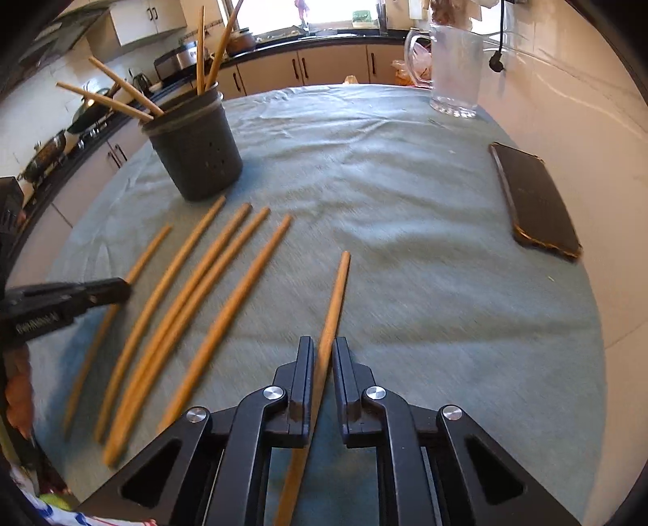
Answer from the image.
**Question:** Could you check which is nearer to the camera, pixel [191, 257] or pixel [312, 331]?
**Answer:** Pixel [312, 331].

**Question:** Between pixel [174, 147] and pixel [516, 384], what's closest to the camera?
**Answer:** Pixel [516, 384].

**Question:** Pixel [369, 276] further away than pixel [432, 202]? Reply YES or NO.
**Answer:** NO.

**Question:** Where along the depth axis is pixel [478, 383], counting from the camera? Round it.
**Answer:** About 0.10 m.

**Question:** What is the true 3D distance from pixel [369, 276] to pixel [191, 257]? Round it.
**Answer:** About 0.14 m.

